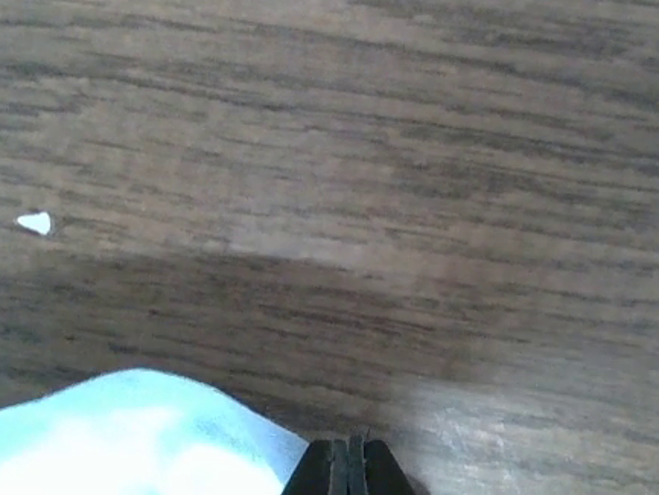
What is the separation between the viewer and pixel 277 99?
4.70 inches

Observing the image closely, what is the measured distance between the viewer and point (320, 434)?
0.423ft

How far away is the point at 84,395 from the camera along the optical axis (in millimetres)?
137

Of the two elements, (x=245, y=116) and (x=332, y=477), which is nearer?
(x=332, y=477)

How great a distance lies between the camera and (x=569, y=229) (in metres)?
0.11

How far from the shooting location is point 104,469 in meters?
0.14

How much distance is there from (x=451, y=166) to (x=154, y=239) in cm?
6.4

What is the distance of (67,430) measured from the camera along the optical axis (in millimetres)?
139

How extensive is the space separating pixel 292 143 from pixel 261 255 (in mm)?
24

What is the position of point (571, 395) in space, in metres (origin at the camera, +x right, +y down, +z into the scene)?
(0.049, 0.030, 0.118)

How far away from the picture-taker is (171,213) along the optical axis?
0.13 m

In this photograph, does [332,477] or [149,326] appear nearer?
[332,477]

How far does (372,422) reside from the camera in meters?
0.13

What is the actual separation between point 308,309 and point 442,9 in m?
0.06

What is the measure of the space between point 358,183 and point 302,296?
26 millimetres

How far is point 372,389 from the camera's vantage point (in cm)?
12.5

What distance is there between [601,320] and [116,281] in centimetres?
10.2

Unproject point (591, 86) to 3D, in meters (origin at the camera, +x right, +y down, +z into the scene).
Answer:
(0.048, -0.030, 0.109)

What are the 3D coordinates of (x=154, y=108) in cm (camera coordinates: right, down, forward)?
(-3.6, -2.9, 12.4)

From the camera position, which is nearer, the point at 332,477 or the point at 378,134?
the point at 332,477
